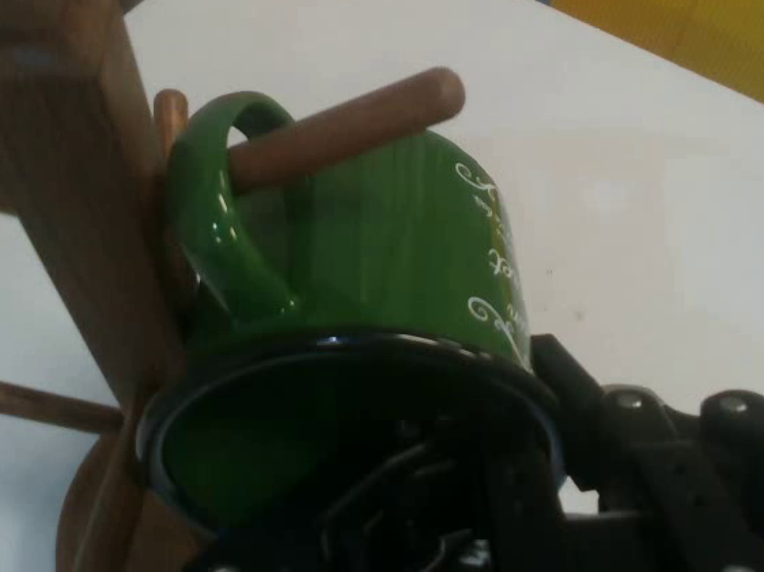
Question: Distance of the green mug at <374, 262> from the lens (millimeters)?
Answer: 152 millimeters

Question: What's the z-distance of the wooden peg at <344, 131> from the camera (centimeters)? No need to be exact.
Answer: 14 centimeters

